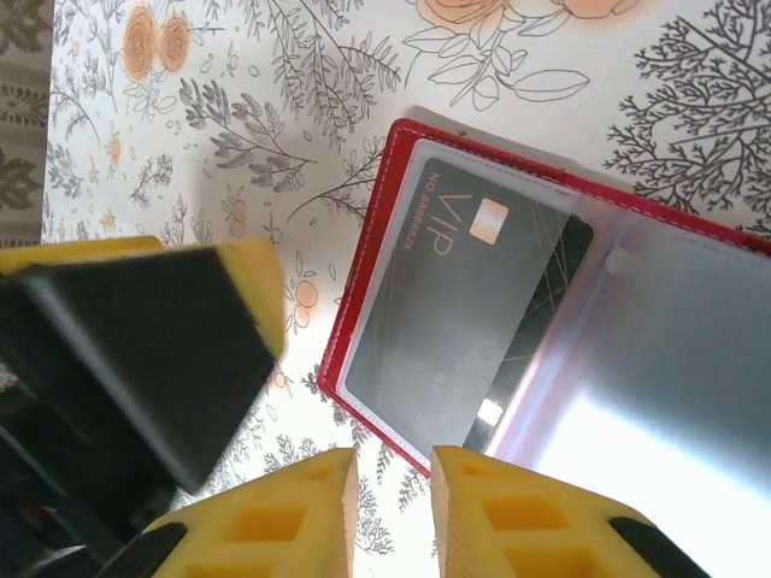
If the line-drawn rose at (140, 27) were pushed directly toward the centre of the photo, which way would it move in the image, left or right? Answer: right
Reading this image like a line of Arabic text, which would you reach first, the black card at (472, 255) or the line-drawn rose at (140, 27)? Answer: the black card
Towing the line-drawn rose at (140, 27) and the black card at (472, 255) away from the lens together, is the black card at (472, 255) the trailing one? Answer: yes
Ranked by vertical place in the image, with rank 1 nearest the top edge, which of the black card at (472, 255) or the line-drawn rose at (140, 27) has the higher-numbered rank? Answer: the black card
